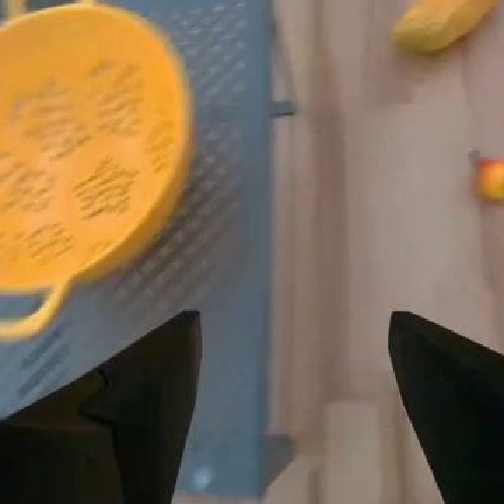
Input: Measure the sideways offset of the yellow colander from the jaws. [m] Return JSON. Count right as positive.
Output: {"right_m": -0.14}
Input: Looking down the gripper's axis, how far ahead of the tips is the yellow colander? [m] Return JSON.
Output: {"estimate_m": 0.18}
